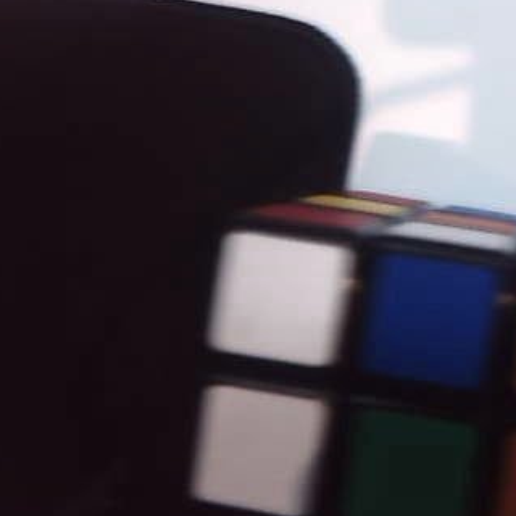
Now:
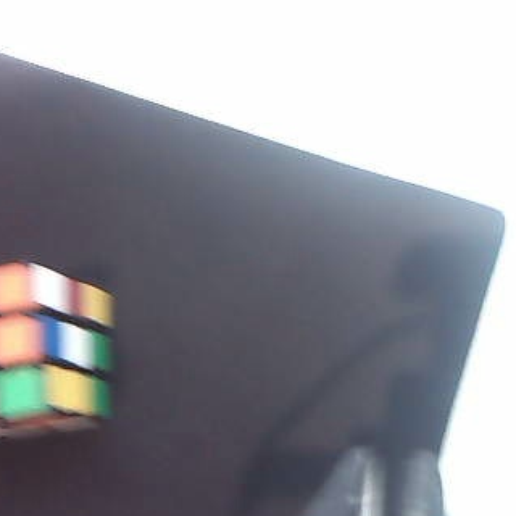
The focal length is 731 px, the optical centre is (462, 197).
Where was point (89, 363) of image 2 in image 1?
out of view
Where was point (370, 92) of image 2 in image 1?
out of view
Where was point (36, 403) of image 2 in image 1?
out of view
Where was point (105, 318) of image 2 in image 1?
out of view
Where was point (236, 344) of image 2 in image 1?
out of view
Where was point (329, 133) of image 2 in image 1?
out of view
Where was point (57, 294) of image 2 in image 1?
out of view
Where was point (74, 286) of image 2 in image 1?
out of view
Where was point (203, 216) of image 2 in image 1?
out of view
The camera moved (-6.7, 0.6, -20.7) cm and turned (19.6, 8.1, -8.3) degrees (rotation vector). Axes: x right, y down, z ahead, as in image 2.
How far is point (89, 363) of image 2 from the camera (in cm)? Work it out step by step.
Match in image 1: out of view, so can't triangulate
Depth ≈ 30.1 cm
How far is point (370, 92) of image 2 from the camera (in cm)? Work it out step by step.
Match in image 1: out of view, so can't triangulate
Depth ≈ 36.6 cm
